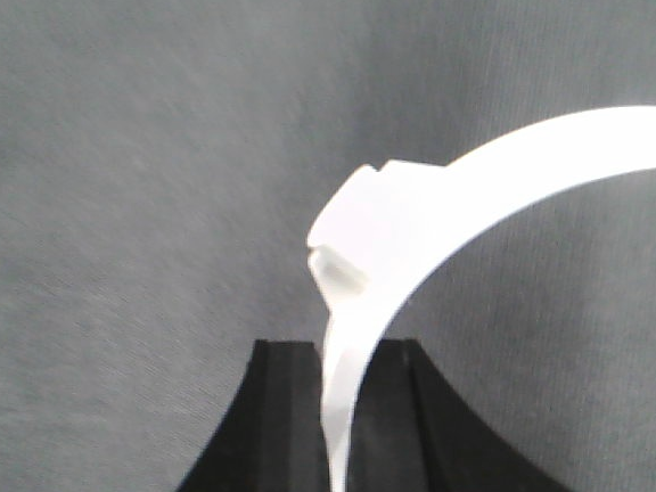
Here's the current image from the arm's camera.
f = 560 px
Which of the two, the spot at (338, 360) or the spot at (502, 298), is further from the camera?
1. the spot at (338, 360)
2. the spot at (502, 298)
2
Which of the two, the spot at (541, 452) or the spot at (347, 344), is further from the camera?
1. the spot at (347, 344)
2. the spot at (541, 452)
2
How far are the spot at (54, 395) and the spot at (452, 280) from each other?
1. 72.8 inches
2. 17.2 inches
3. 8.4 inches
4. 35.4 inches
3
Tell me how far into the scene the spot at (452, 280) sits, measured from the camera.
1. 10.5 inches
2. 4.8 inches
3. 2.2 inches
1
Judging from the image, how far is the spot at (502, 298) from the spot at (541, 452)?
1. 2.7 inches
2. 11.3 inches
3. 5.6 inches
1
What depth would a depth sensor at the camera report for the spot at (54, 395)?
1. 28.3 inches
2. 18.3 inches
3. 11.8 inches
3
